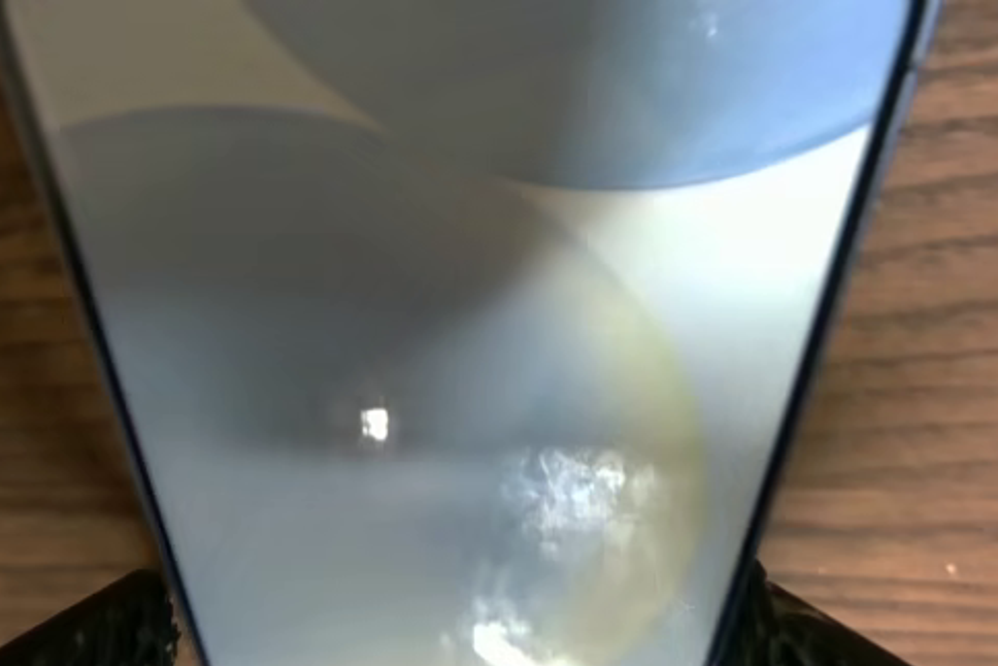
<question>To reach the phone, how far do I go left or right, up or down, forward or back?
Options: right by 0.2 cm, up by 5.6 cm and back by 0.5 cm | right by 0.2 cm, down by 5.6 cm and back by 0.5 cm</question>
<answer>right by 0.2 cm, up by 5.6 cm and back by 0.5 cm</answer>
